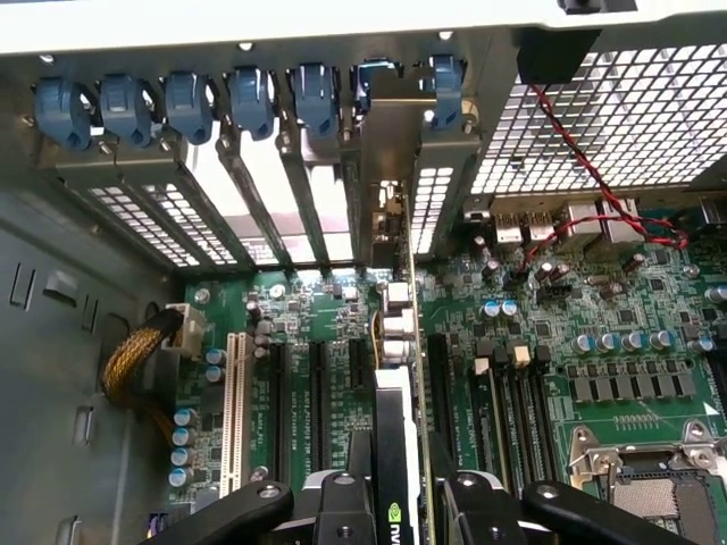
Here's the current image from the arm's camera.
### How long is one of the blue latches from one end to the other?
about 0.9 inches

### open gripper how much for one of the blue latches?
about 0.5 inches

### Find the depth of the motherboard.
about 9.2 inches

